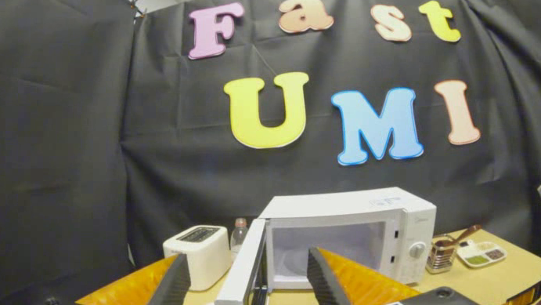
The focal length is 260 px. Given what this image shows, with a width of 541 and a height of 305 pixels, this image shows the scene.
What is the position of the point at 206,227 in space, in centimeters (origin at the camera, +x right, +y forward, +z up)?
(-21.2, 79.3, -29.2)

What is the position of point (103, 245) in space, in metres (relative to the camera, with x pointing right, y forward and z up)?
(-0.671, 0.800, -0.448)

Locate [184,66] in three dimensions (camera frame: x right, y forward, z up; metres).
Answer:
(-0.397, 1.056, 0.458)

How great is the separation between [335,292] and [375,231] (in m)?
0.583

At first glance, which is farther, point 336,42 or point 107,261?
point 336,42

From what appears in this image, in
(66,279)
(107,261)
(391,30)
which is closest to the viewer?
(66,279)

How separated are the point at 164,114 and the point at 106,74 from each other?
0.379 metres

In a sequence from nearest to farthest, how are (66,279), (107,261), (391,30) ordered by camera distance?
1. (66,279)
2. (107,261)
3. (391,30)

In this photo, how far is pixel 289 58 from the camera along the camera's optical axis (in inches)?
39.70

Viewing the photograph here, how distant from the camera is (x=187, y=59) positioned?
1059 millimetres

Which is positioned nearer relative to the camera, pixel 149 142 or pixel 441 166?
pixel 441 166

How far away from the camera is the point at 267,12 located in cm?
106.6

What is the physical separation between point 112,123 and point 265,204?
78.2 cm

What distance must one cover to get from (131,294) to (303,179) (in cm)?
88.2

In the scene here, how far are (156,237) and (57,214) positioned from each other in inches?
18.92

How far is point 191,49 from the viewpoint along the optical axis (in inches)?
42.18

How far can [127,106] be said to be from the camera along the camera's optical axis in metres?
1.048

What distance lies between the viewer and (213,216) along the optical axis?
3.186 feet

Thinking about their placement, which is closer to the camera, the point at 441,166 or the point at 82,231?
the point at 82,231

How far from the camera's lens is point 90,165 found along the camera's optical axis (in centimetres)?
82.0

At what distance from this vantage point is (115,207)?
0.907 metres

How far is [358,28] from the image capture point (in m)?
0.980

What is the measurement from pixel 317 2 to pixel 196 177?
43.72 inches
